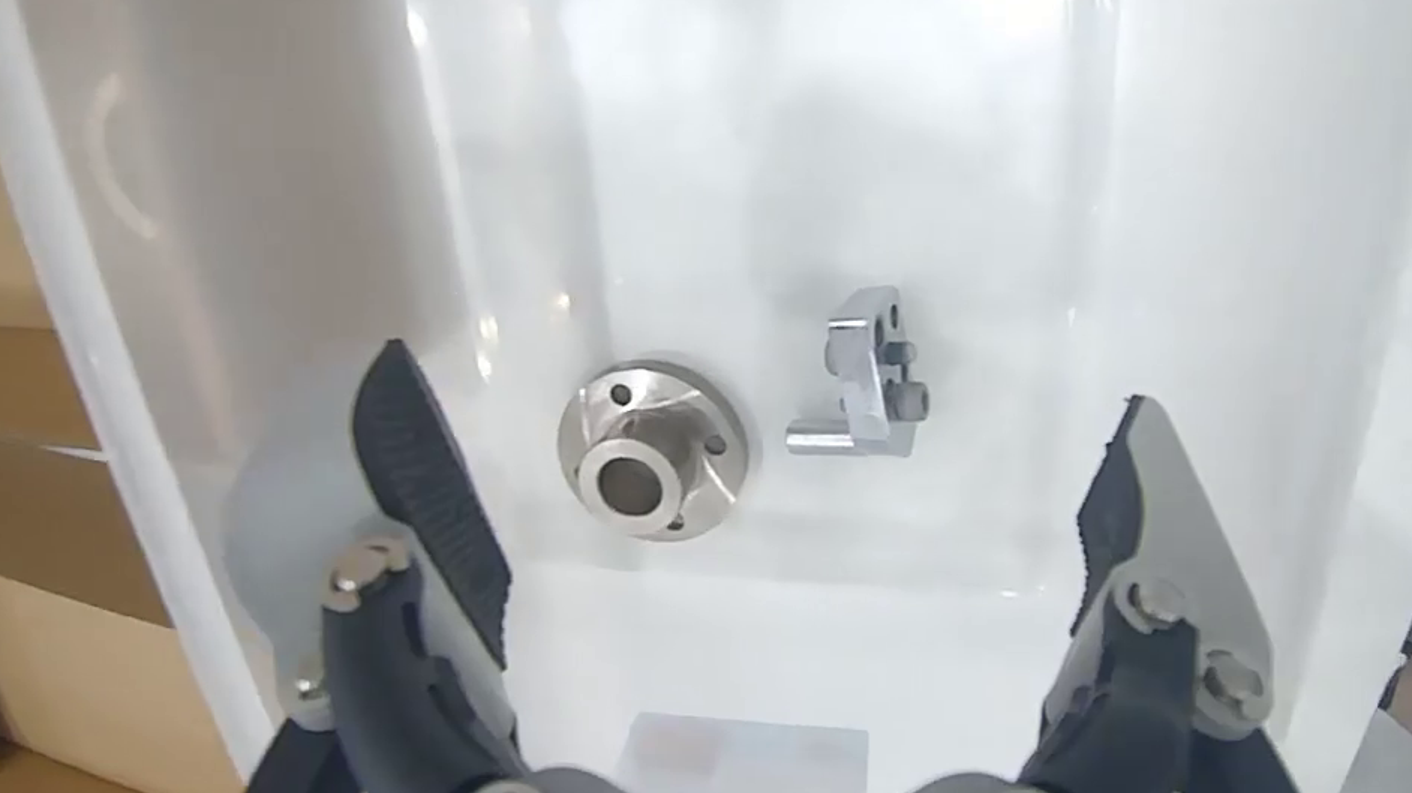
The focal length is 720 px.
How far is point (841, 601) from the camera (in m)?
0.215
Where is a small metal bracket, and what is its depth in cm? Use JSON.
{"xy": [865, 350], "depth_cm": 17.2}
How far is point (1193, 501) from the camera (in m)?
0.097
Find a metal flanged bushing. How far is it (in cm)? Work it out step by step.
Location: (652, 448)
Endpoints: (600, 375), (707, 529)
Size in the image = √((707 - 600)² + (529 - 375)²) = 188 px
Actual size ≈ 5.4 cm
Distance = focal length · actual size / size in the image = 720 · 5.4 / 188 = 20.7 cm
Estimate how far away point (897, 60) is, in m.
0.160
